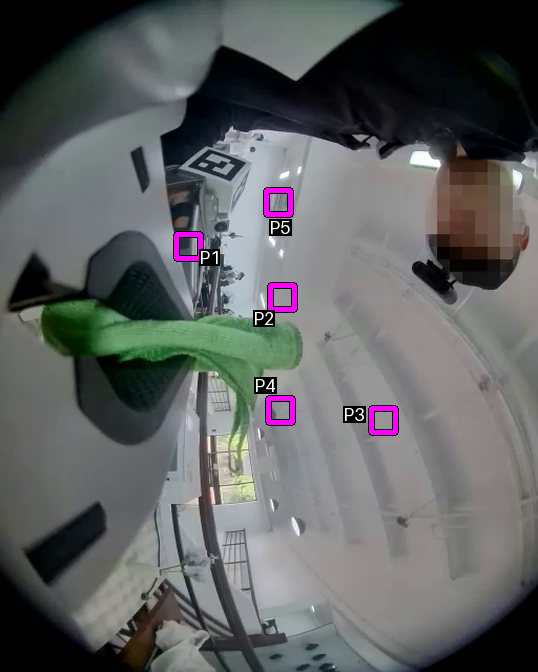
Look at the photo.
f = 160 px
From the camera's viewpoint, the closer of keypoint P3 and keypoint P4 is keypoint P3.
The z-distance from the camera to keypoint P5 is 4.23 m.
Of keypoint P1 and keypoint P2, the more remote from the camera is keypoint P2.
